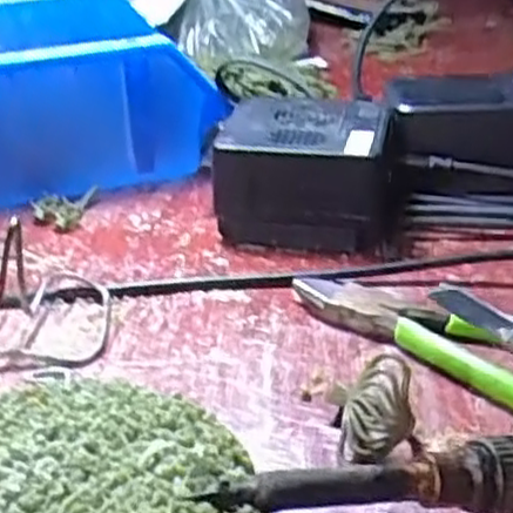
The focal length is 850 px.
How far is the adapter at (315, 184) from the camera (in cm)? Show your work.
Edge pixels: (212, 178), (397, 178)
True size ~ 8.9 cm
Size in the image = 397 - 212 = 185 px
Depth = focal length * true size / size in the image = 850 * 8.9 / 185 = 40.9 cm
